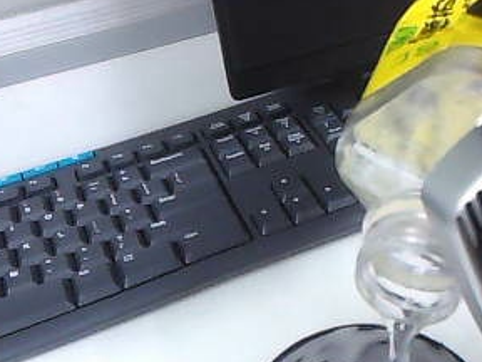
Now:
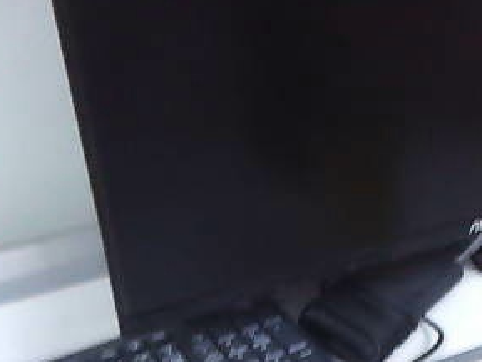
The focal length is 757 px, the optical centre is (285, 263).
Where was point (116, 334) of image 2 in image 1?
[225, 102]
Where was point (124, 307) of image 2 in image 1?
[233, 65]
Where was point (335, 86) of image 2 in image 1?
out of view
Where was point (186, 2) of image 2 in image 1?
out of view
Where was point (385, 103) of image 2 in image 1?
out of view
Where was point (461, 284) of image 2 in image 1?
out of view
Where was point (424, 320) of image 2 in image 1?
out of view
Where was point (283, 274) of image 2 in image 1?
hidden
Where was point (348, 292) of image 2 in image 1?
out of view
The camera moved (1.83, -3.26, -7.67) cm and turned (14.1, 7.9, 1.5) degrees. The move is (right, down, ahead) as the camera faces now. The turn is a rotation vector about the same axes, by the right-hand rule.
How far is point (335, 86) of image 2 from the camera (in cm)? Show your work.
Match in image 1: out of view, so can't triangulate
Estimated depth ~ 45.0 cm
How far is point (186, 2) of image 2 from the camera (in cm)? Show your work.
Match in image 1: out of view, so can't triangulate
Estimated depth ~ 38.9 cm
